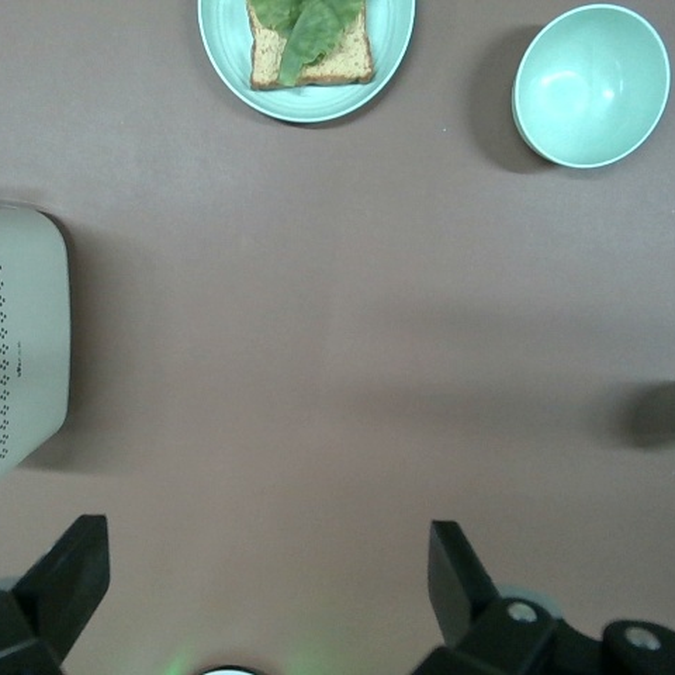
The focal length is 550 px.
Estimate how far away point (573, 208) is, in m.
0.553
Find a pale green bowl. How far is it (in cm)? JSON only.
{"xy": [595, 73], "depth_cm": 51.2}
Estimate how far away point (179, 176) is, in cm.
55.4
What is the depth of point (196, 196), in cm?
55.8
